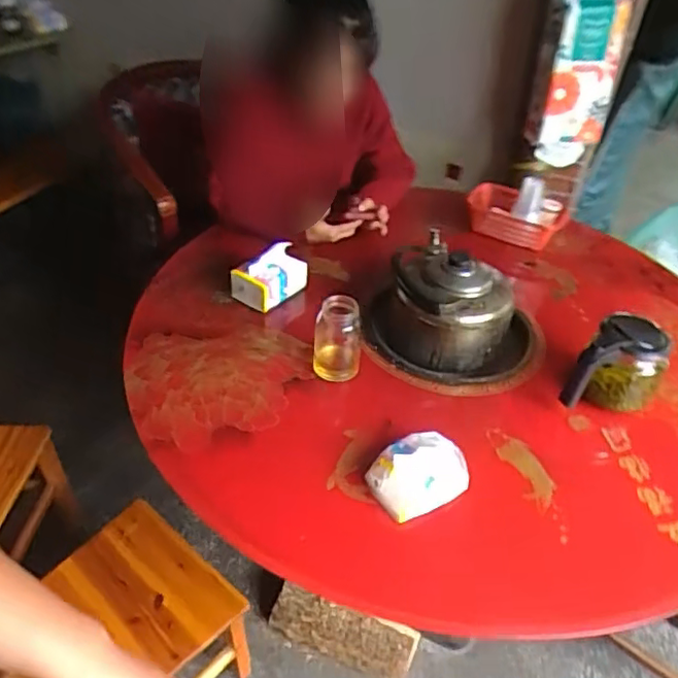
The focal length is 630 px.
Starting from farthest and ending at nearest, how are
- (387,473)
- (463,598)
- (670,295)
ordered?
(670,295) → (387,473) → (463,598)

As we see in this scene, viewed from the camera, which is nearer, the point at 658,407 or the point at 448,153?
the point at 658,407

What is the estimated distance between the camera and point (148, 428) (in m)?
0.925

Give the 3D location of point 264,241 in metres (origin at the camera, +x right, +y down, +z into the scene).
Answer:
(-0.150, -0.196, 1.262)

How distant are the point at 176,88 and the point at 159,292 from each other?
0.632 meters

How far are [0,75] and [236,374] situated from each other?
154.6 cm

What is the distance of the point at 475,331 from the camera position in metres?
1.092

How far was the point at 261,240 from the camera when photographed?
4.171 ft

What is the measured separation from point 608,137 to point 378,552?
1771 millimetres

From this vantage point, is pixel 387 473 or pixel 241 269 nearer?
pixel 387 473

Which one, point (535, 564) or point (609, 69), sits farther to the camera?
point (609, 69)

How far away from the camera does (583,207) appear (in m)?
2.139

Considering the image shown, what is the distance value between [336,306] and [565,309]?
1.884 ft

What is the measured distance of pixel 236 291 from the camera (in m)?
1.184

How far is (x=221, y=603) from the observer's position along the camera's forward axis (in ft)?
3.569

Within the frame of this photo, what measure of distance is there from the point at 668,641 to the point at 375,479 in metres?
1.040

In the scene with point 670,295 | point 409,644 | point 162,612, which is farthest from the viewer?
point 670,295

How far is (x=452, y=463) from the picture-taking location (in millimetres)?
895

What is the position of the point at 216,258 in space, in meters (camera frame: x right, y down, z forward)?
(-0.241, -0.160, 1.240)

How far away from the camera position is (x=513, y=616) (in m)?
0.775

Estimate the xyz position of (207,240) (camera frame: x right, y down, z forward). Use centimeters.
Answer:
(-26.5, -19.8, 126.7)

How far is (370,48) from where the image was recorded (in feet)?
4.089

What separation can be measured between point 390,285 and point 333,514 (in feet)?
1.804
